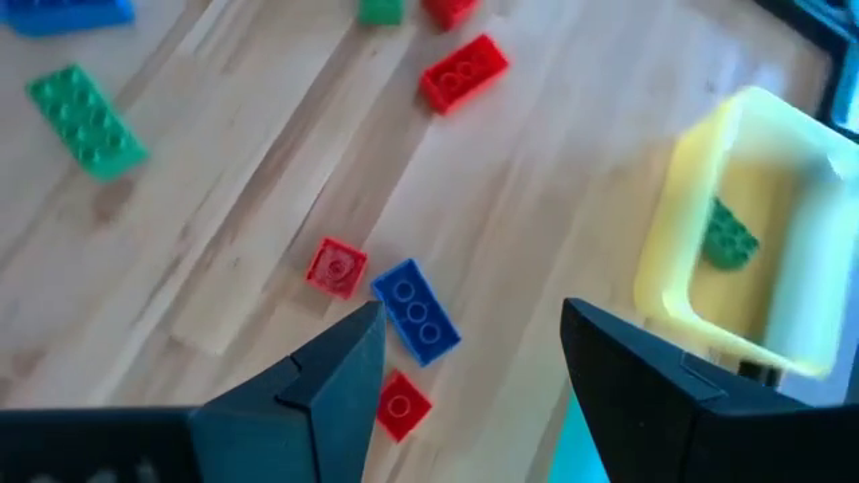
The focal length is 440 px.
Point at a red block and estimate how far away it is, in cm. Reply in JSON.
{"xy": [461, 75], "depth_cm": 32.0}
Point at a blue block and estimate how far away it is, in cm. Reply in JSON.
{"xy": [424, 328], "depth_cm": 29.1}
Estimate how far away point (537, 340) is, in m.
0.327
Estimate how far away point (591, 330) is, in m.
0.088
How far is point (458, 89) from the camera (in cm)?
32.1
